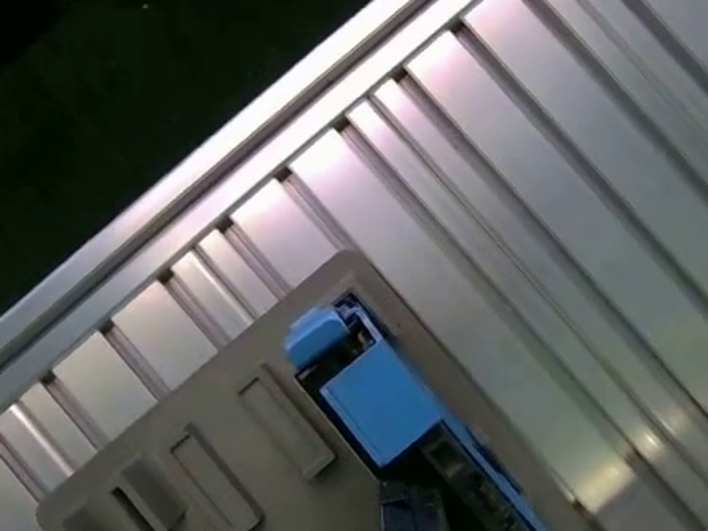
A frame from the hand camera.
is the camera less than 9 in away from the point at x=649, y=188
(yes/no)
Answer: No
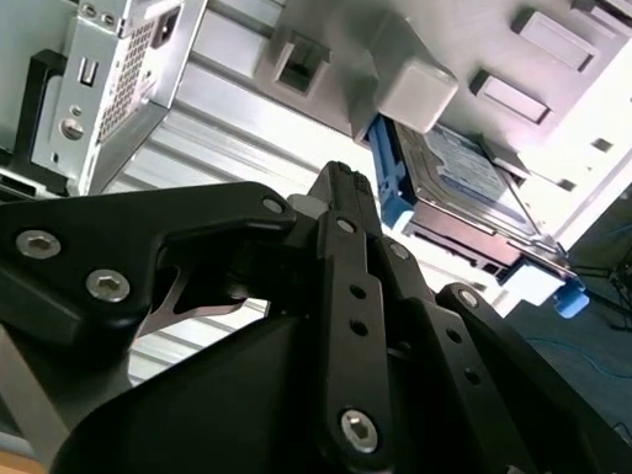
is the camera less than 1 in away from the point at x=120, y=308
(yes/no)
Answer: No
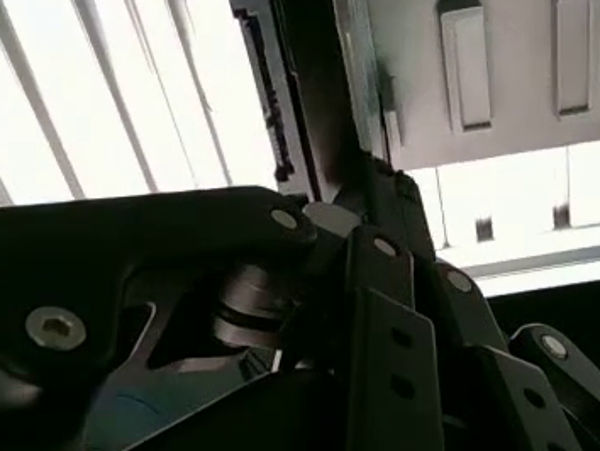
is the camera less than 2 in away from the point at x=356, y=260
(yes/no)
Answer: No
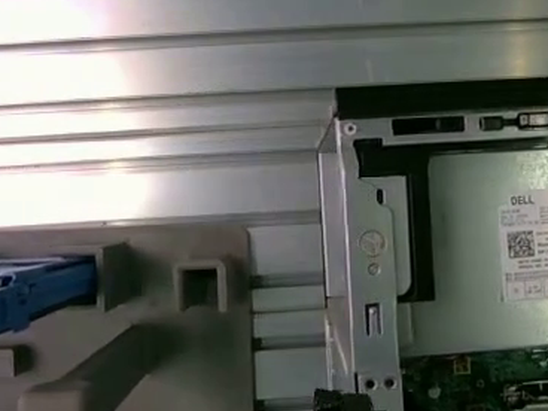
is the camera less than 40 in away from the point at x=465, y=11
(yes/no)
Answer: Yes
